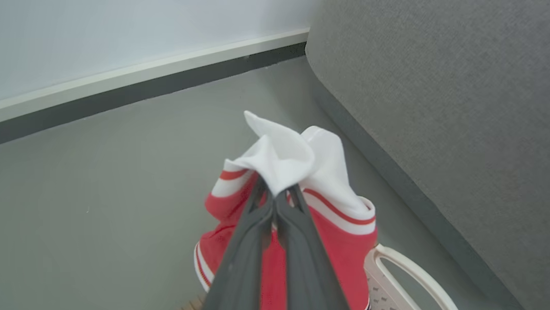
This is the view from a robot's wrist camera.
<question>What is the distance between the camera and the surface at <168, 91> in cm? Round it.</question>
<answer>45</answer>
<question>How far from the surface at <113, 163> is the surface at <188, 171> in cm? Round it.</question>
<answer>11</answer>
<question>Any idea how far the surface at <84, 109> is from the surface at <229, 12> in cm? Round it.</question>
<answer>28</answer>
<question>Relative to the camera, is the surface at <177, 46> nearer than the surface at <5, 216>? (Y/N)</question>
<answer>N</answer>
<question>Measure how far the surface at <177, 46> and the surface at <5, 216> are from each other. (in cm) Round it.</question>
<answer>34</answer>
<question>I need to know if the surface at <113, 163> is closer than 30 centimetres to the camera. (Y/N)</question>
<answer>N</answer>
